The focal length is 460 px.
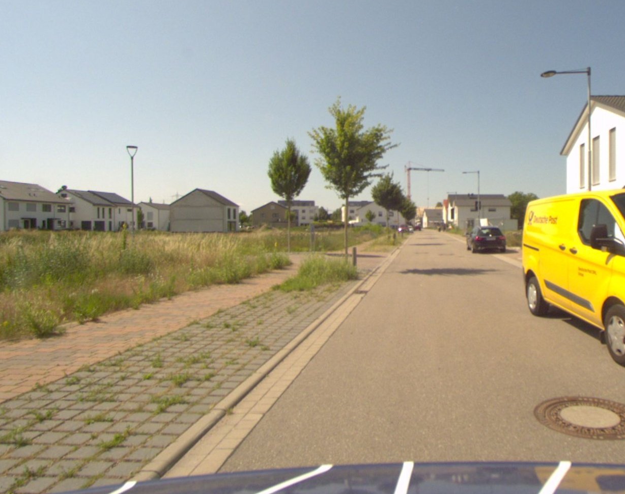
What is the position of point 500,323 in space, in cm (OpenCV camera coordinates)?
(322, 131, 742)

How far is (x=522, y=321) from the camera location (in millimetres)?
7456

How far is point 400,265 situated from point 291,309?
1053 cm

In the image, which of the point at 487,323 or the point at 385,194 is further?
the point at 385,194

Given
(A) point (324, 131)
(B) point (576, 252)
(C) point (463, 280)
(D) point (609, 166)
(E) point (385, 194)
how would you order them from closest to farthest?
1. (B) point (576, 252)
2. (C) point (463, 280)
3. (A) point (324, 131)
4. (D) point (609, 166)
5. (E) point (385, 194)

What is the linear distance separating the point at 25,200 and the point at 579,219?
9861 centimetres

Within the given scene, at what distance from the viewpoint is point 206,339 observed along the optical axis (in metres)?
7.44

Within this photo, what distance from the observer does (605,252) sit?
4402 millimetres

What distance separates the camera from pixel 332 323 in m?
8.42

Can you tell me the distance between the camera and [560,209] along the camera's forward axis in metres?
6.09

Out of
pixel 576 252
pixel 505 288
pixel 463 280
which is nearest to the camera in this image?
pixel 576 252

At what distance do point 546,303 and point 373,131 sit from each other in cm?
1104

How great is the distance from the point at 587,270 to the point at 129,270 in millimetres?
10847

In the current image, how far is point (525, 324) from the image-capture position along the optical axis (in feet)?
23.7

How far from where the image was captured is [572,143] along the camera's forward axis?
23.0m

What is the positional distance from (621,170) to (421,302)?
13.3m

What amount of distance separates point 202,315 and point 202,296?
2.34 metres

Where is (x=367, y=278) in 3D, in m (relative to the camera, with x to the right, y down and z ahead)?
(1.91, 1.01, 14.88)

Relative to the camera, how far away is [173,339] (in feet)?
24.7

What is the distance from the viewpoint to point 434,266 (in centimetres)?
1820

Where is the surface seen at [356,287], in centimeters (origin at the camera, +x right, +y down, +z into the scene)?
(137, 112, 1304)

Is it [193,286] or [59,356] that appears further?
[193,286]

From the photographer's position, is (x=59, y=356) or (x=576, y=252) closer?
(x=576, y=252)
